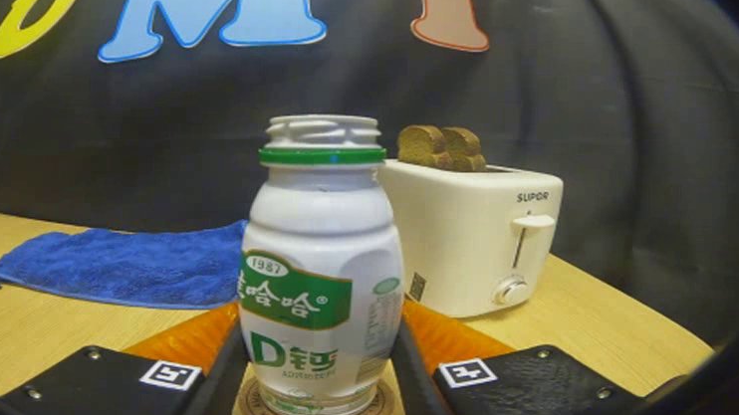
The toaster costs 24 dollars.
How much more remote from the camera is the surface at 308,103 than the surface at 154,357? 12.1 in.
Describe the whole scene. An open white bottle with a green label stands between the gripper's fingers on a light wooden table. A white toaster with two slices of brown bread is behind it on the right, and a blue cloth lies on the left. A dark backdrop with colorful letters hangs behind the table.
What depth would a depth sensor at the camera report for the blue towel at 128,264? 8.2 in.
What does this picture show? It shows a gripper around a white bottle on a wooden table, with a toaster and a blue cloth nearby.
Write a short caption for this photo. Gripper at a white bottle near a toaster
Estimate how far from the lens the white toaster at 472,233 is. 8.8 in.
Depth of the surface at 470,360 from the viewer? 3.2 in.
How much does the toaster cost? 24 dollars
